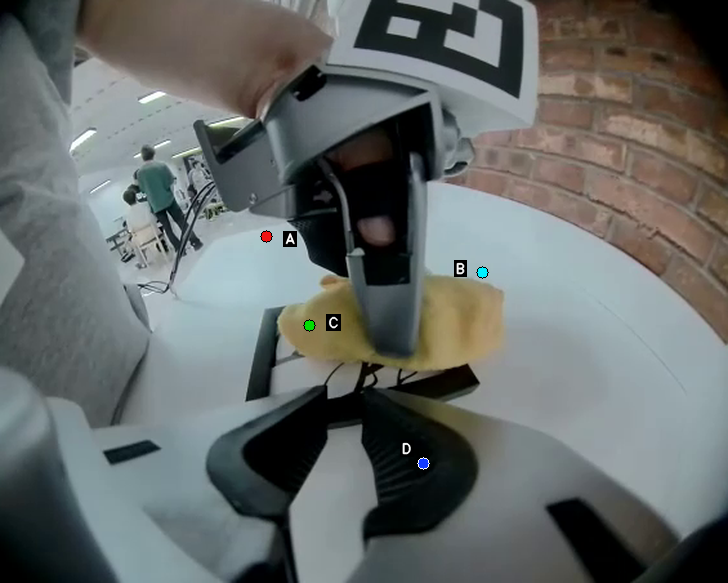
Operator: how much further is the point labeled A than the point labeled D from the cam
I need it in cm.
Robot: Looks like 34.0 centimeters.
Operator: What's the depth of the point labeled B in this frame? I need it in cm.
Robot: Its depth is about 25.4 centimeters.
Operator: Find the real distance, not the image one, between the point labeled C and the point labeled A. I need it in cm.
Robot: About 34.5 centimeters, straight-line.
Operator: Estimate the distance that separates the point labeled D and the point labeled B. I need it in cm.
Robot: roughly 26.8 centimeters
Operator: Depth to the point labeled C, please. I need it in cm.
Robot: Estimated at 12.4 centimeters.
